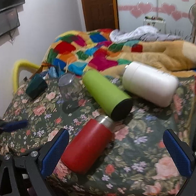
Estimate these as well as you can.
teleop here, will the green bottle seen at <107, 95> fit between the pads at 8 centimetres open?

yes

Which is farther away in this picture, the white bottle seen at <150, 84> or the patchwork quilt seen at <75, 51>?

patchwork quilt

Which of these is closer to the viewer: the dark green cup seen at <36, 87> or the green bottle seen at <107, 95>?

green bottle

